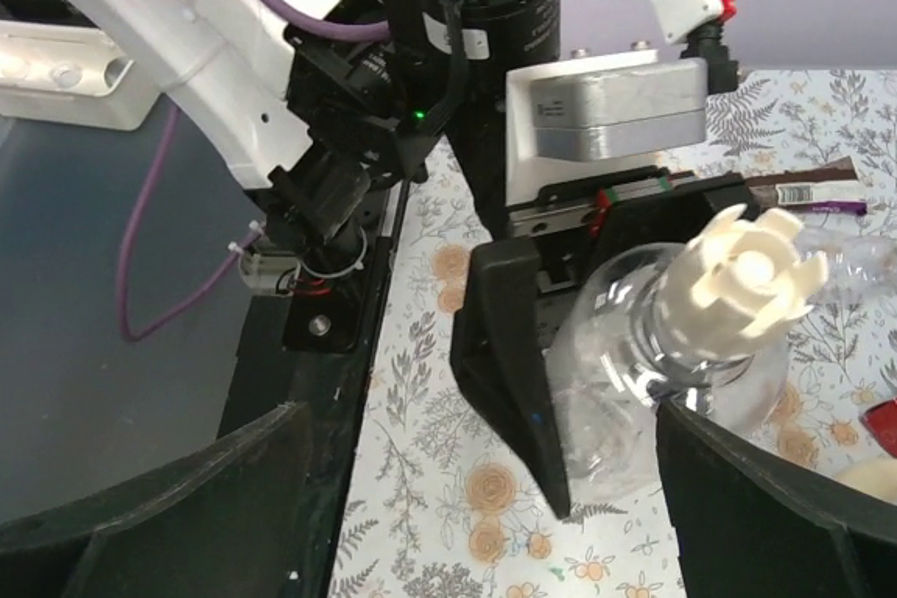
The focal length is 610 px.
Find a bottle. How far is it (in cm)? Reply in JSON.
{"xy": [869, 265], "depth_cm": 51.7}
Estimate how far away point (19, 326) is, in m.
0.601
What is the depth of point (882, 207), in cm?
55.8
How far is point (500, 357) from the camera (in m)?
0.224
